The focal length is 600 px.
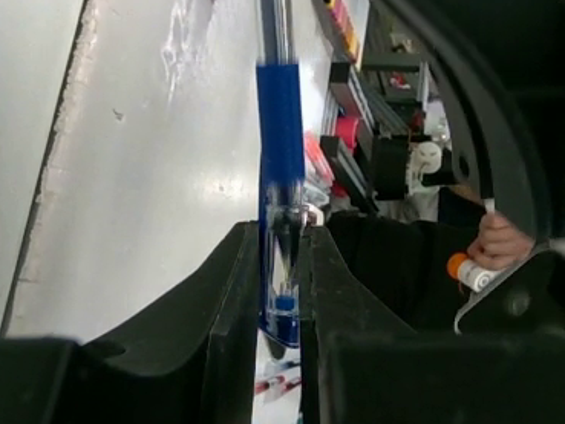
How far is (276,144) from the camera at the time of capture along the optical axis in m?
0.140

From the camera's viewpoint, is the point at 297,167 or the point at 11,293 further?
the point at 11,293

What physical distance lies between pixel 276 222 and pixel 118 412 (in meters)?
0.098

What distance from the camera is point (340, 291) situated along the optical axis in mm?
98

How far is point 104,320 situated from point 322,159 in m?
0.486

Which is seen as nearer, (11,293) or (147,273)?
(11,293)

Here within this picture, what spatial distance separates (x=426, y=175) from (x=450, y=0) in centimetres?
95.6

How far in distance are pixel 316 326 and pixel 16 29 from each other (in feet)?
0.777

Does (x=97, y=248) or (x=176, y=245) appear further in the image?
(x=176, y=245)

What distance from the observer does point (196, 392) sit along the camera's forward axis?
6.8 centimetres

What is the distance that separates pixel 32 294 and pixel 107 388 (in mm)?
271

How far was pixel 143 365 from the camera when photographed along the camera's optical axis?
6.7 cm

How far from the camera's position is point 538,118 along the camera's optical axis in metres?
0.140

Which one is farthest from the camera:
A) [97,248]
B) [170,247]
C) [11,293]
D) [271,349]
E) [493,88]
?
[271,349]

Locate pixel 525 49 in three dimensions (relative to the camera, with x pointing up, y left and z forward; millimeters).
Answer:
(38, -57, 134)

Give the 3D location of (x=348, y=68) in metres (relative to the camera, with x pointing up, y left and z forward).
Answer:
(0.200, -0.092, 0.818)

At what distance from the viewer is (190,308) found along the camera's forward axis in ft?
0.302

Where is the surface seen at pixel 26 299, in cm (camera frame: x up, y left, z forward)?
(-4.0, 12.0, 28.9)

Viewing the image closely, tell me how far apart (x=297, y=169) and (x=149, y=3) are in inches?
10.15

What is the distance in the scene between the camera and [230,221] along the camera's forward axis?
52.7cm

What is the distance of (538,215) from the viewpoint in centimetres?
14.4

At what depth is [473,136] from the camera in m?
0.163

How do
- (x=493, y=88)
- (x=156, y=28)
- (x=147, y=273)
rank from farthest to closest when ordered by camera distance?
(x=147, y=273)
(x=156, y=28)
(x=493, y=88)
